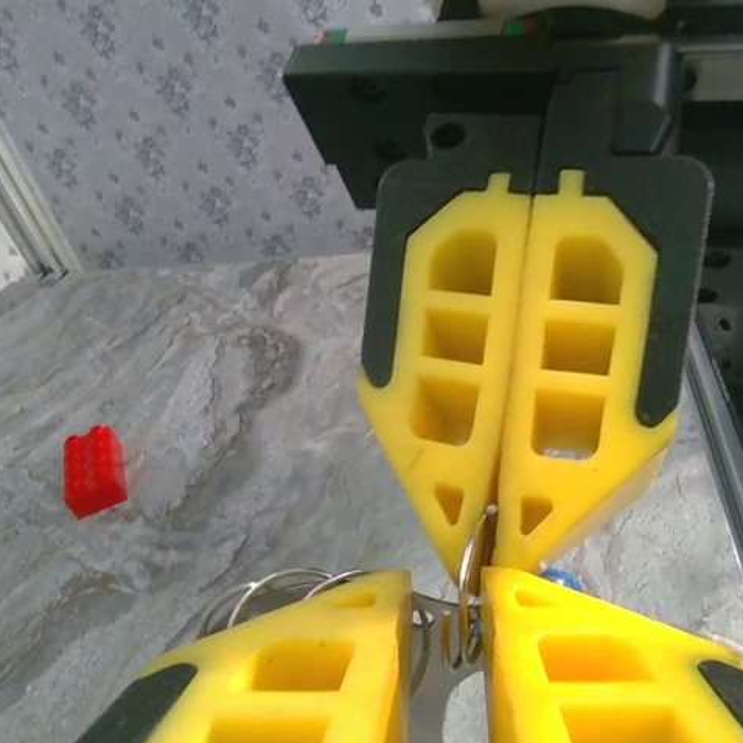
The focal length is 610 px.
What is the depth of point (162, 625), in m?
0.318
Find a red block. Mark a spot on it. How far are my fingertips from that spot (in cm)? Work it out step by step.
Where the fingertips would meet: pixel (442, 603), depth ~ 9.3 cm
Red block: pixel (92, 457), depth ~ 40.2 cm
Forward = object depth - fingertip depth = 40.2 - 9.3 = 30.9 cm
Right of the fingertips ~ -22.7 cm
Down from the fingertips ~ 2.1 cm
Total distance = sqrt(forward**2 + right**2 + down**2) = sqrt(30.9**2 + (-22.7)**2 + 2.1**2) = 38.4 cm
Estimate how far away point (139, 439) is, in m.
0.444
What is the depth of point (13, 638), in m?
0.324
